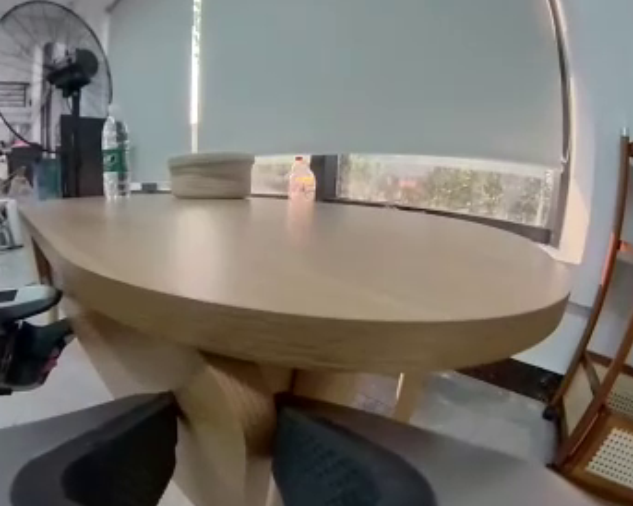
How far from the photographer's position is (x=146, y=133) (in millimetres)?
2056

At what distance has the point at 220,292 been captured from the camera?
0.08 metres

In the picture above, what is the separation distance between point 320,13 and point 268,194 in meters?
1.01

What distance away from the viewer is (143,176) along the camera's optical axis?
2.19m

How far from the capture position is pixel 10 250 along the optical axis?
1398mm

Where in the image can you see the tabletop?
(309, 272)

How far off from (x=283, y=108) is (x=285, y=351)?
1.49 metres

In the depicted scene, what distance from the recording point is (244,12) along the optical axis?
4.360 ft

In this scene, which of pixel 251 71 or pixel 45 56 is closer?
pixel 251 71

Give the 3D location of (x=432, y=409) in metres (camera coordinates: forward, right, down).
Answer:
(0.734, 0.339, 0.418)

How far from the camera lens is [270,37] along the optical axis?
4.240 ft

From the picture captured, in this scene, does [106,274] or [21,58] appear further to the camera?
[21,58]

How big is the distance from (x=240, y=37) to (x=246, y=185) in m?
1.37

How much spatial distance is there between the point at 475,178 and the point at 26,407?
5.701 feet

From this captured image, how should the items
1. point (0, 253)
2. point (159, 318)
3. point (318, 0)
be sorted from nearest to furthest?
point (159, 318) → point (318, 0) → point (0, 253)

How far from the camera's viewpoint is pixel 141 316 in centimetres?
7.6

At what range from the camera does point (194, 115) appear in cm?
169.0

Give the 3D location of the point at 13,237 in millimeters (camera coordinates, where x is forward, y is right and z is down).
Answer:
(1419, -2420, -135)
